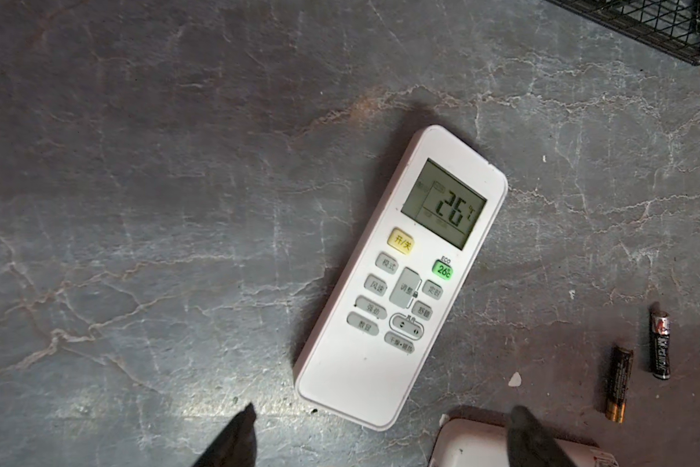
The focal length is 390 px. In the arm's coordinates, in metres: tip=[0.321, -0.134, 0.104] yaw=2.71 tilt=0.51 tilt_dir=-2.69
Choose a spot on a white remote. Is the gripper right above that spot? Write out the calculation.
White remote: pixel (392, 300)
Where the gripper would land: (313, 315)
Gap right in the picture ≈ 0.035 m
Gap up in the picture ≈ 0.005 m
Picture right, in the arm's axes = (cos(yaw), sin(yaw)) = (cos(2.71), sin(2.71)) = (-0.908, 0.418)
Picture up, in the arm's axes = (-sin(yaw), cos(yaw)) = (-0.418, -0.908)
Move = gap right · picture right + gap up · picture up = 0.035 · (-0.908, 0.418) + 0.005 · (-0.418, -0.908) = (-0.034, 0.010) m
Goal = tip + move = (0.321, -0.134) + (-0.034, 0.010) = (0.287, -0.124) m
Distance to move = √((-0.034)² + 0.010²) = 0.035 m
Lined up (within 0.02 m)? 0.035 ≥ 0.02, so no
